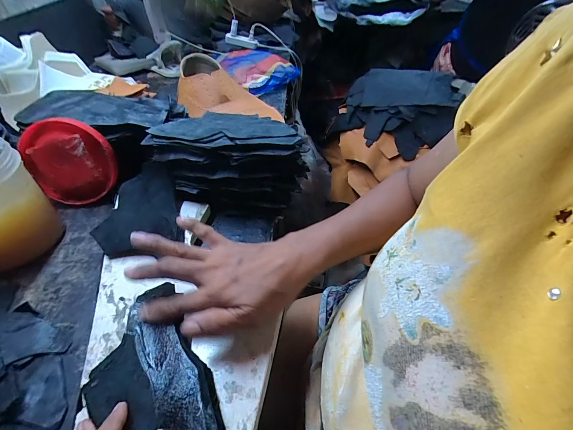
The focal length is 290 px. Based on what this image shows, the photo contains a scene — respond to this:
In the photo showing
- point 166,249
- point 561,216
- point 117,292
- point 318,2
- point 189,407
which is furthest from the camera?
point 318,2

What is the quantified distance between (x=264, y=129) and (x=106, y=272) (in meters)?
0.26

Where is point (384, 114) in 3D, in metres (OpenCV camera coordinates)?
(0.317, -0.324, 0.923)

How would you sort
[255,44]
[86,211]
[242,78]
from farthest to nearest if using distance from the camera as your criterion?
[255,44] → [242,78] → [86,211]

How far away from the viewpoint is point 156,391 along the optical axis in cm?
22.8

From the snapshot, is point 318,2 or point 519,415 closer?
point 519,415

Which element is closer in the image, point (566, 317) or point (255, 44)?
point (566, 317)

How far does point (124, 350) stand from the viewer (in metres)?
0.25

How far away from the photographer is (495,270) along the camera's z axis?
0.467 feet

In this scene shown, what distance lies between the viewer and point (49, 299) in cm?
33.5

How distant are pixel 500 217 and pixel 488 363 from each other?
71 millimetres

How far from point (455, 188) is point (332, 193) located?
1.01 metres

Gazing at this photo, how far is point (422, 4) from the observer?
4.240 feet

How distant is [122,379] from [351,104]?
99.6 centimetres

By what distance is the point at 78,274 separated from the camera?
360mm

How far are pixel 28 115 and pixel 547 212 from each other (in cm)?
59.8

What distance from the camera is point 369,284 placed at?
21.1cm

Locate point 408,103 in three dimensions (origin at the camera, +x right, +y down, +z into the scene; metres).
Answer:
(0.385, -0.352, 0.906)

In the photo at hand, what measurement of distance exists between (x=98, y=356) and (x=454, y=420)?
29.0 centimetres

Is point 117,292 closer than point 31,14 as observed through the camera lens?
Yes

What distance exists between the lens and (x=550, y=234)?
138mm

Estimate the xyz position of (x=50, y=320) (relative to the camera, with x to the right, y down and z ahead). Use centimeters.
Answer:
(-26.0, 11.6, 31.6)

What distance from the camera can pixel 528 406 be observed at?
11.9 cm
